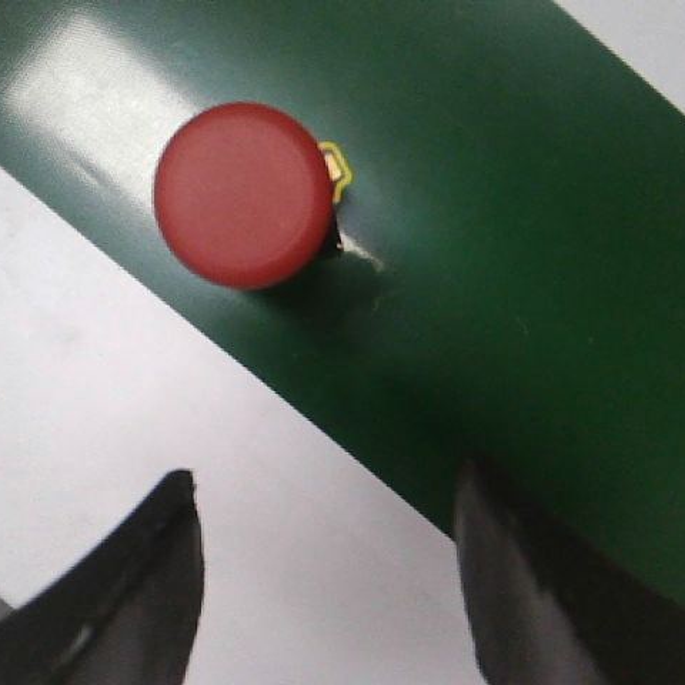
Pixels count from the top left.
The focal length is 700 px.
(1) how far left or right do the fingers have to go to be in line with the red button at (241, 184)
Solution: Best guess: 20 mm to the left.
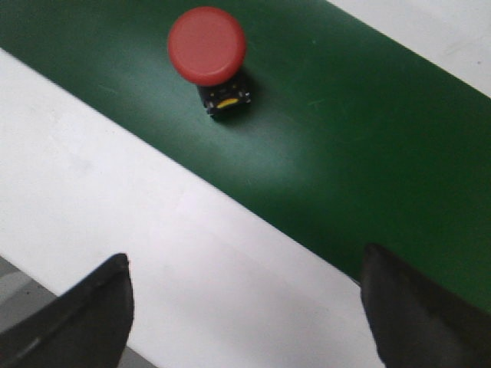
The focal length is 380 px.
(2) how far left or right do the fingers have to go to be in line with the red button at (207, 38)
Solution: Best guess: 21 mm to the left.
